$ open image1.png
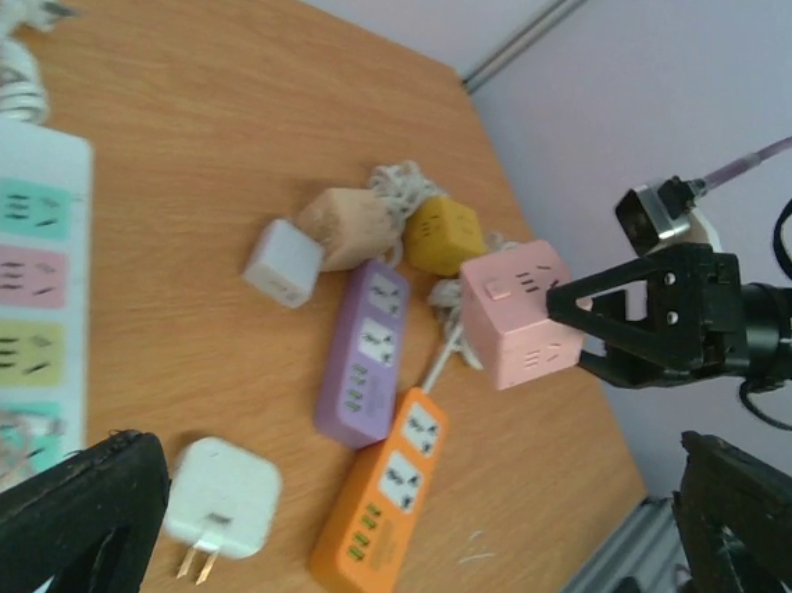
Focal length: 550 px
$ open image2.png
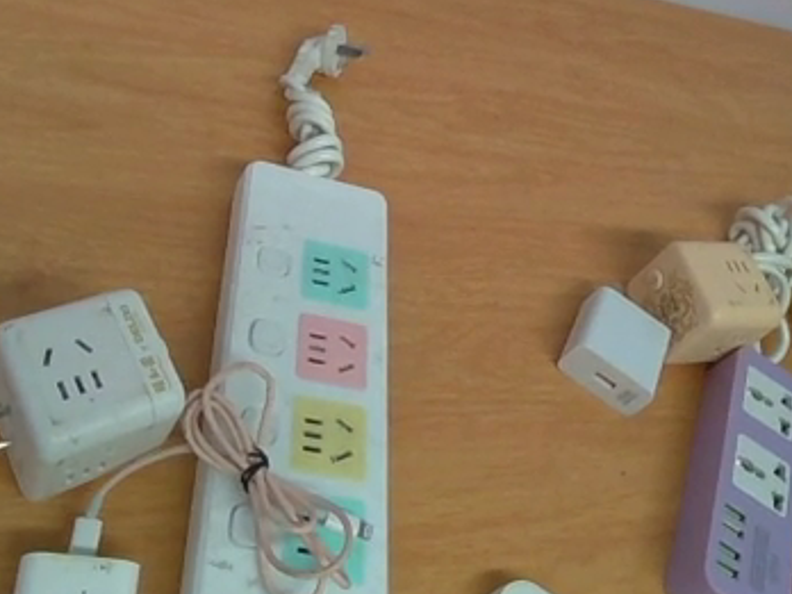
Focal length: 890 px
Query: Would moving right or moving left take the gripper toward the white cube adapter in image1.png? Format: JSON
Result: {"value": "left"}
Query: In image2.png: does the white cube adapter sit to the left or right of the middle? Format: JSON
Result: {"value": "left"}
